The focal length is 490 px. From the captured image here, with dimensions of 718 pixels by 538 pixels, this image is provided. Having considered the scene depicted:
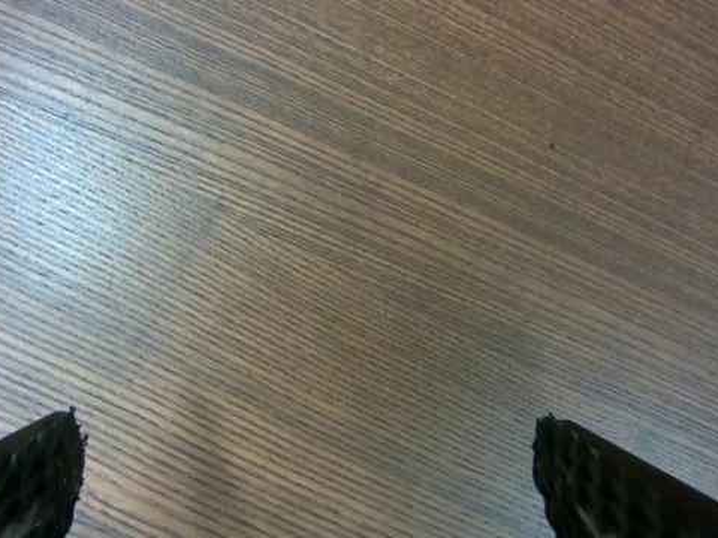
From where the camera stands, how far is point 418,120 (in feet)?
0.561

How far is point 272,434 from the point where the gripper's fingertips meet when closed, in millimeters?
64

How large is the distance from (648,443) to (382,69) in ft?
0.537

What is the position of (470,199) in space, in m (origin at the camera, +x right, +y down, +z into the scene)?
(0.038, -0.024, 0.173)

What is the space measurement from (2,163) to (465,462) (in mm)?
178

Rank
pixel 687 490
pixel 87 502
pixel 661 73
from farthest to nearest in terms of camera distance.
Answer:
pixel 661 73 > pixel 87 502 > pixel 687 490

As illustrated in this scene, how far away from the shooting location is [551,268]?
0.178 metres

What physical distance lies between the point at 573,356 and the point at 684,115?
0.338ft

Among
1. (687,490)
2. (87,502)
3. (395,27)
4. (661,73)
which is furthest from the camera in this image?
(661,73)

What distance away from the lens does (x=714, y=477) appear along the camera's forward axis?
0.614 feet

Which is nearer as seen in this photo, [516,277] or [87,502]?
[87,502]

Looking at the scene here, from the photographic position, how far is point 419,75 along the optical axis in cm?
17.2

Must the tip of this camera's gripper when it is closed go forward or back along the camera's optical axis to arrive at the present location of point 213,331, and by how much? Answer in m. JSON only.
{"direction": "forward", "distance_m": 0.056}

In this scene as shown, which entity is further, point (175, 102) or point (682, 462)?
point (682, 462)

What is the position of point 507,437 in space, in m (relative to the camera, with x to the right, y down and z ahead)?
(0.051, 0.058, 0.170)

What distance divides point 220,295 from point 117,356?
3.7cm

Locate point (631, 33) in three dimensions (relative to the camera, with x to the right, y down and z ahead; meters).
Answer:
(0.103, -0.090, 0.192)

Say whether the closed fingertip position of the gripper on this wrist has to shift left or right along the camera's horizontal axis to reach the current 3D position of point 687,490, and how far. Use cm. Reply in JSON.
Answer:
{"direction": "right", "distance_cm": 5.4}

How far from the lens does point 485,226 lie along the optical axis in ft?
0.570

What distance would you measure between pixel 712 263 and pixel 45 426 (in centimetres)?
22.1

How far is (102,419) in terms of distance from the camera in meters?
0.142

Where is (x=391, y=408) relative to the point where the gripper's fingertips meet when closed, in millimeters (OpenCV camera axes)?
(19, 12, 67)

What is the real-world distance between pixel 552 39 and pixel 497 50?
23 mm

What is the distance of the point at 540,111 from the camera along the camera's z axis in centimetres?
18.2

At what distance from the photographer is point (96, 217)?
0.477ft

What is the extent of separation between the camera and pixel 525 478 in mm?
171
